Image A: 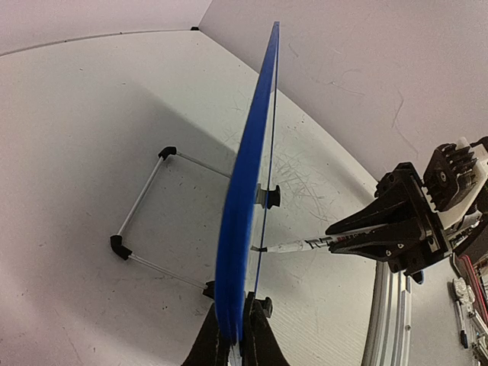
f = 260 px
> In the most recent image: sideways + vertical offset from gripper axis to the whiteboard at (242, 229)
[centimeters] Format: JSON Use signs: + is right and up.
{"right_cm": 0.1, "up_cm": 5.4}
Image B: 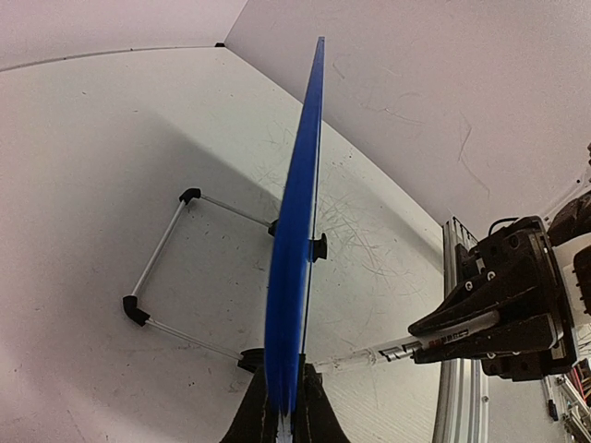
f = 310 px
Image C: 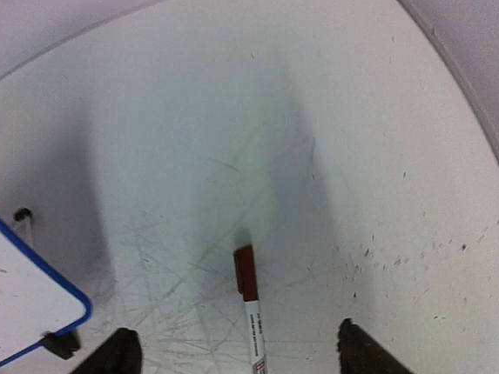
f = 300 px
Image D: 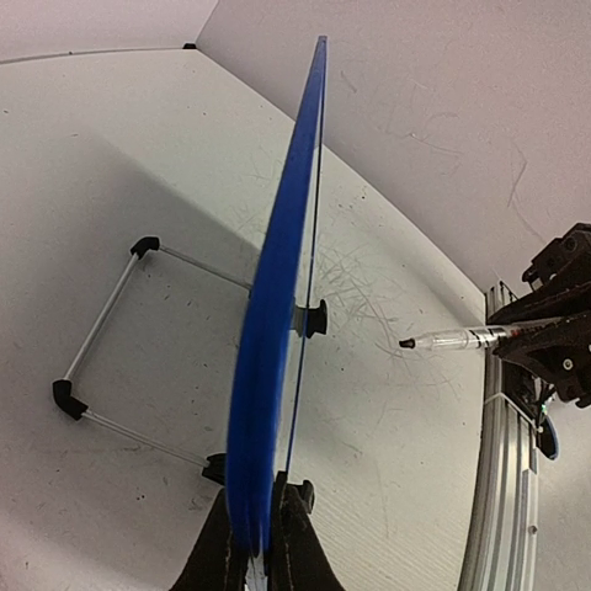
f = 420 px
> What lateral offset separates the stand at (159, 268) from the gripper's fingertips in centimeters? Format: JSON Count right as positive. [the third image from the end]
{"right_cm": -11.4}
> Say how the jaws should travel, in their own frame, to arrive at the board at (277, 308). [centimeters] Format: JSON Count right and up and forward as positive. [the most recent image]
{"right_cm": 0.2, "up_cm": 6.0, "forward_cm": -1.2}
